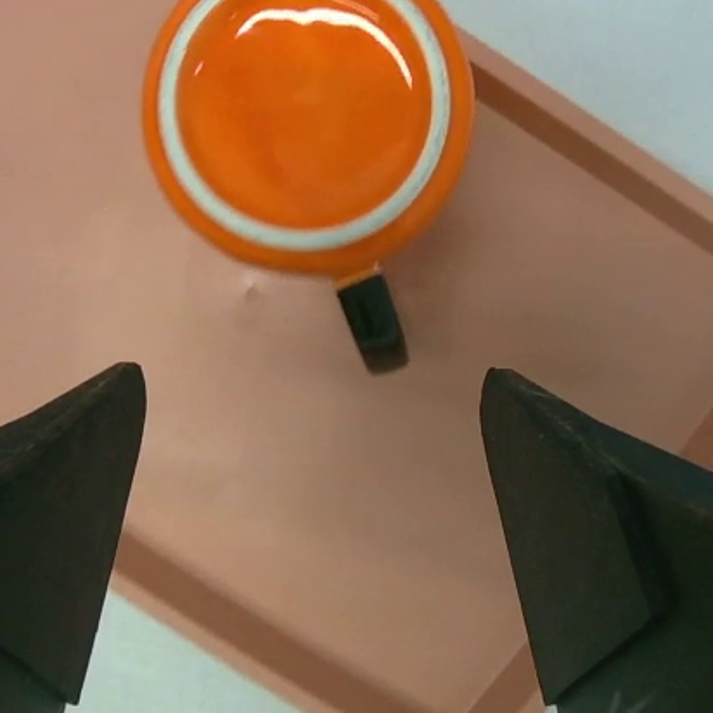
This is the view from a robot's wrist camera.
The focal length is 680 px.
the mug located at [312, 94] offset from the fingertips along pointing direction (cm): 6.3
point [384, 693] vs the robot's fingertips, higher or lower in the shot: lower
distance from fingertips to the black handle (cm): 4.1
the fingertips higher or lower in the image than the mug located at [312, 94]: lower
